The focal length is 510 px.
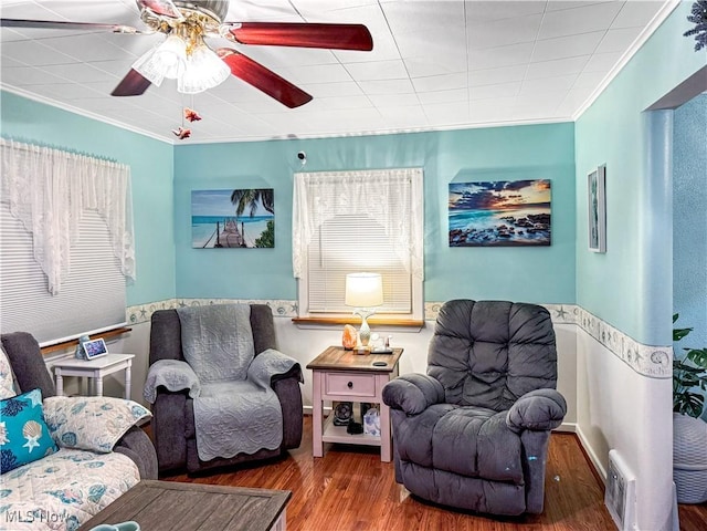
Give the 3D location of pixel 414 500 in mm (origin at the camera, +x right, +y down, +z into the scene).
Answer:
(354, 1354, 2932)

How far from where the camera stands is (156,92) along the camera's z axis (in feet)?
10.0

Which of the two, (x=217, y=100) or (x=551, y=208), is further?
(x=551, y=208)

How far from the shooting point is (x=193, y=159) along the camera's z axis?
4.59 meters

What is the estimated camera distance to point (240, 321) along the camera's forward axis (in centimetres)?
396

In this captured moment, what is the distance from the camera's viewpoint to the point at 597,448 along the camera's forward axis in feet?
10.7

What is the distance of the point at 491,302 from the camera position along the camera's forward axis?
11.3ft

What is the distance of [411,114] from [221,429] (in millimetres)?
2518

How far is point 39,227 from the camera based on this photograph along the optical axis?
319cm

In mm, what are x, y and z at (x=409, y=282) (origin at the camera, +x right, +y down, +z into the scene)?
(461, 141, 4195)

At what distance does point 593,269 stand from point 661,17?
1.65 m

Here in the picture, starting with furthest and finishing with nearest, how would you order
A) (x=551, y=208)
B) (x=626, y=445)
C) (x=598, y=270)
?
1. (x=551, y=208)
2. (x=598, y=270)
3. (x=626, y=445)

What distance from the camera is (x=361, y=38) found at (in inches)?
61.5

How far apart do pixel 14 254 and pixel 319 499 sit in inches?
92.0

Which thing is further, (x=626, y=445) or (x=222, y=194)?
(x=222, y=194)

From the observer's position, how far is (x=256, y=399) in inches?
133

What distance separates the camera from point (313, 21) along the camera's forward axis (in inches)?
82.6

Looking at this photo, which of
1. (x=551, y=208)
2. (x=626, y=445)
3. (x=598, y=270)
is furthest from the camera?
(x=551, y=208)

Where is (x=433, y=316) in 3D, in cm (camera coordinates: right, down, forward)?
(66, 42, 416)

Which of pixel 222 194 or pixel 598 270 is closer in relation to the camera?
pixel 598 270

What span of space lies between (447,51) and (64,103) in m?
2.49

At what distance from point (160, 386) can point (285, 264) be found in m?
1.58
